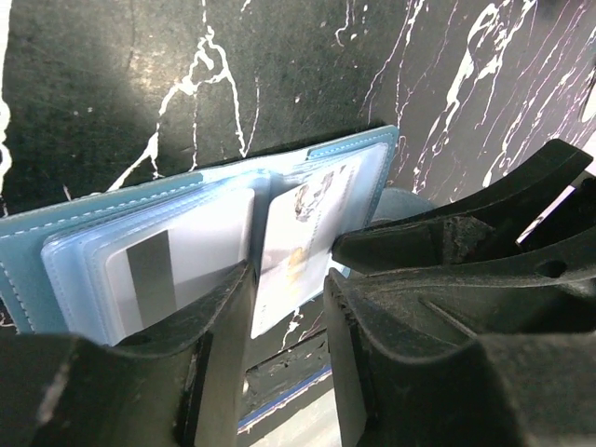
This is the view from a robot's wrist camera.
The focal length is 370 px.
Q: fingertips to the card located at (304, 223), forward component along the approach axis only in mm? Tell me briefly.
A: Roughly 17 millimetres ahead of the tips.
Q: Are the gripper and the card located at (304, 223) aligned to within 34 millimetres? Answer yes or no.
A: yes
